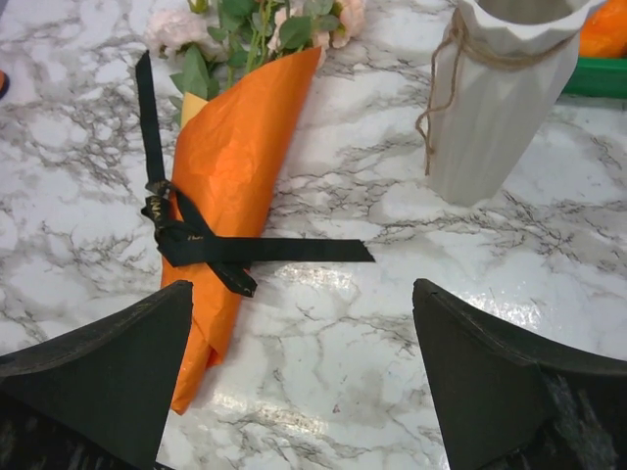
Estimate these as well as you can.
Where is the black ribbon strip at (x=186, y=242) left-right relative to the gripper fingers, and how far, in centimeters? 12.1 left
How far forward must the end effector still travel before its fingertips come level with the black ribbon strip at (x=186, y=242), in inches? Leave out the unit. 6.3
